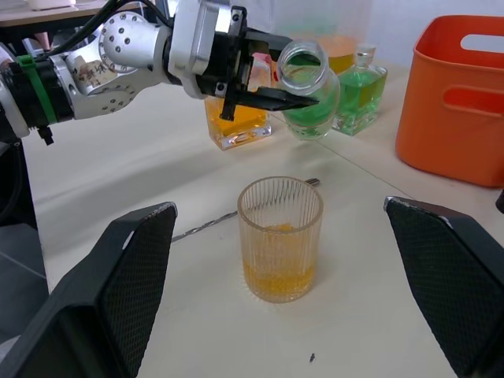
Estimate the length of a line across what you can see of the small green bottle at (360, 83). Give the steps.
Real span ~ 13.5 cm
Opposite edges: (348, 134), (370, 45)
Span in the image = sqrt((370 - 348)**2 + (134 - 45)**2) = 92 px
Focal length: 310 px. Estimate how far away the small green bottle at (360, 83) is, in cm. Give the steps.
Distance from the camera = focal length * real span / span in the image = 310 * 13.5 / 92 = 45.5 cm
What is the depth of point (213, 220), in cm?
35.8
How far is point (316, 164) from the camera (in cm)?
44.3
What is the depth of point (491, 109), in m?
0.339
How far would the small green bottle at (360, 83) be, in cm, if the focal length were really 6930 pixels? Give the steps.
Distance from the camera = focal length * real span / span in the image = 6930 * 13.5 / 92 = 1016.9 cm
